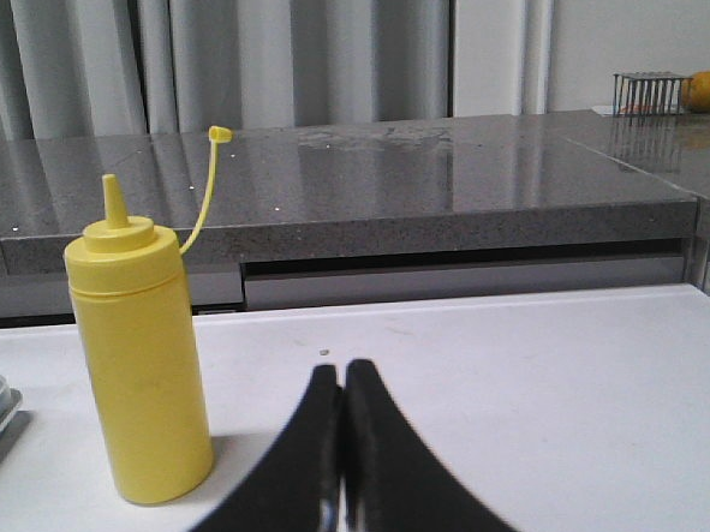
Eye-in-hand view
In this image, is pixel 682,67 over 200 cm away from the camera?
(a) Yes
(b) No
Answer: b
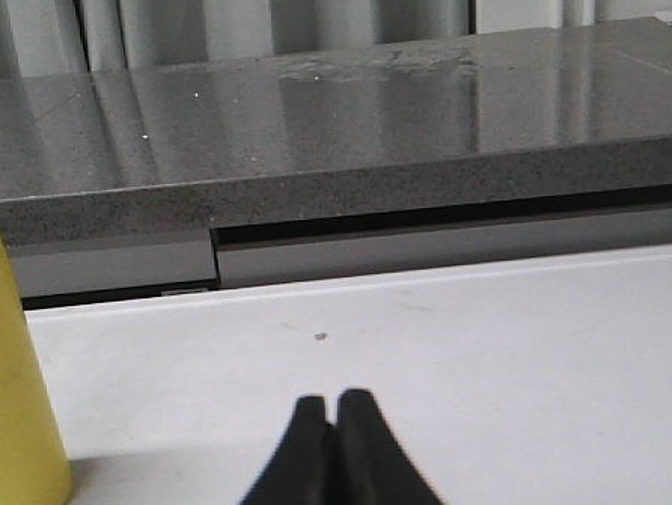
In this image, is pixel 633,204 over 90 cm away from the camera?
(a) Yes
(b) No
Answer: b
